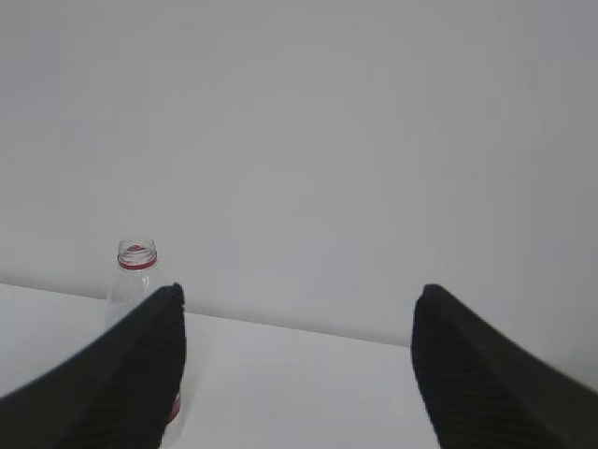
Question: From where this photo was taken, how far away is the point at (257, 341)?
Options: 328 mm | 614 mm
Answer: 614 mm

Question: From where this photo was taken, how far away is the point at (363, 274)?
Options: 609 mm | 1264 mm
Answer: 609 mm

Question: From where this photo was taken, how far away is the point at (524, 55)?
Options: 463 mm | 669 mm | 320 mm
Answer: 463 mm

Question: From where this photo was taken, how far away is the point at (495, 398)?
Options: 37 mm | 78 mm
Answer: 78 mm

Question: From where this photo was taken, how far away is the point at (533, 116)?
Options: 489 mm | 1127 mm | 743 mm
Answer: 489 mm

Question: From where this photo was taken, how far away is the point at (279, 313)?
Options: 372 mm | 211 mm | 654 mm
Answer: 654 mm

